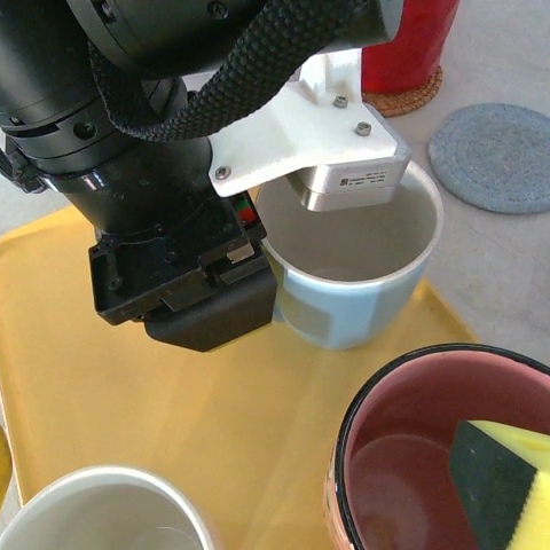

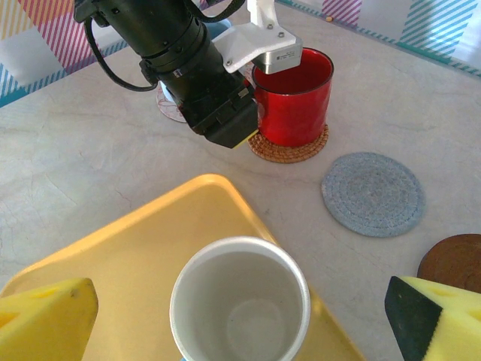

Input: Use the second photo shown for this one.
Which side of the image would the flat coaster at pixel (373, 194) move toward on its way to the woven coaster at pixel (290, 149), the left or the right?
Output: left
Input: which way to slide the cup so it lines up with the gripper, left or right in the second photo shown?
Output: left
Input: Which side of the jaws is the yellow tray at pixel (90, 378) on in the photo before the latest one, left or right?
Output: left
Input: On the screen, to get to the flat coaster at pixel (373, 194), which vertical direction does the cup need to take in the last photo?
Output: down
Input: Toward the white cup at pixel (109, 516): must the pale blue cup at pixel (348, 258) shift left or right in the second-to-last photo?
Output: left
